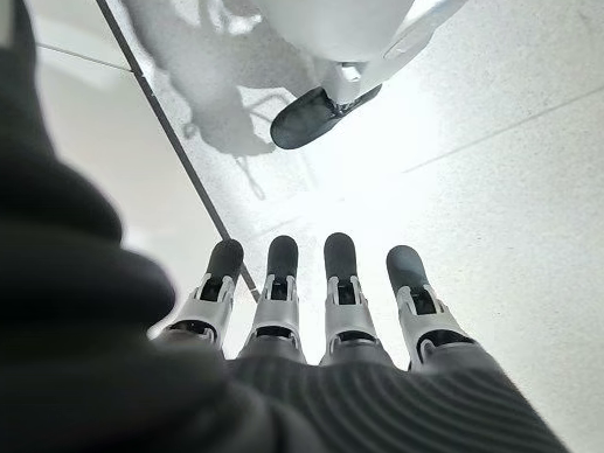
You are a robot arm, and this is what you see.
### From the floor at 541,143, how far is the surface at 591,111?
about 0.083m

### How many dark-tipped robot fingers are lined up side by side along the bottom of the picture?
Four.

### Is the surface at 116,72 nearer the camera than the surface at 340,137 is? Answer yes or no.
yes

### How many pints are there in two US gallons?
There are 16 US pints in two US gallons.

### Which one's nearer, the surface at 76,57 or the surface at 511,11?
the surface at 76,57

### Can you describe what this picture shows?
A robot hand with grey, dark-tipped fingers and a separate thumb is seen up close above a pale, speckled floor with thin lines and a shadow on it.

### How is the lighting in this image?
Very bright, with an overexposed patch in the middle.

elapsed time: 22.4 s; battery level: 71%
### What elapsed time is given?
The elapsed time given is 22.4 seconds.

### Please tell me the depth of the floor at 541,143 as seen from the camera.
about 0.577m

